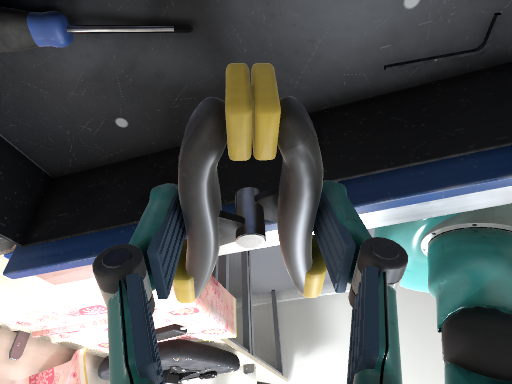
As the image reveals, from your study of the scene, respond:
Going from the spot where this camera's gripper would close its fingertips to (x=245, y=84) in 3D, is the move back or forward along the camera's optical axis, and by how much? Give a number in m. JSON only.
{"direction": "back", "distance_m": 0.051}

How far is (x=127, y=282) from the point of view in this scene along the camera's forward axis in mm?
89

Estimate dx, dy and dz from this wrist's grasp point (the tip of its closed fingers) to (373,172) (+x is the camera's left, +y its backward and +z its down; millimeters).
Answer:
(-109, -144, -30)

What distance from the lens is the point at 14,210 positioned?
0.351m

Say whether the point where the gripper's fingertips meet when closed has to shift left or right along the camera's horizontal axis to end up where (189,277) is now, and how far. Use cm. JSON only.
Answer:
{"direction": "left", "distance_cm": 3.2}

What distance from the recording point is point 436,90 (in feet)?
1.044

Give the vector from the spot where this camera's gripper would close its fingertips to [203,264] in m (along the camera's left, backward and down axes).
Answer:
(0.023, -0.016, 0.024)

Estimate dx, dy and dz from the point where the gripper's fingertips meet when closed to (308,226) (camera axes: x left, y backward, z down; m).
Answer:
(-0.024, 0.007, 0.002)

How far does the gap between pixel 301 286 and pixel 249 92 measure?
131 millimetres

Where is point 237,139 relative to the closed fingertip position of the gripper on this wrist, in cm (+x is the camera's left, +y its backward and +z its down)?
(0.3, 5.0, -2.7)

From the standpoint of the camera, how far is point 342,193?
0.431 feet

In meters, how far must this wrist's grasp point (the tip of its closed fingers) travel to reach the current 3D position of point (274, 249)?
2.187

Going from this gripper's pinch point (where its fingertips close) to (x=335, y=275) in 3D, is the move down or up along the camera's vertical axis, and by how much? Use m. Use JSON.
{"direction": "down", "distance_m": 0.019}

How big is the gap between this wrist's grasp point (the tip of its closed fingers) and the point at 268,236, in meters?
0.173

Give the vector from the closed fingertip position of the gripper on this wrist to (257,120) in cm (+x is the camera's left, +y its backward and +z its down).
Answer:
(-0.3, 5.4, -3.1)

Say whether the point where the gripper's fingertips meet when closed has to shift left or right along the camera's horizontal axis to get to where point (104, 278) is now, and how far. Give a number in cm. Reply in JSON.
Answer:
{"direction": "left", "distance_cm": 4.2}

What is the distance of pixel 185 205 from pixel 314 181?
0.047 metres

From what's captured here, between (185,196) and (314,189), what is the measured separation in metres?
0.045

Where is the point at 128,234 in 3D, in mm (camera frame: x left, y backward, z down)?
(133, -321, 44)

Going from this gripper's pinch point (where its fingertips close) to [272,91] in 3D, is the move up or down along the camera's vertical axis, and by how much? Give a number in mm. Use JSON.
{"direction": "up", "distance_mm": 39}
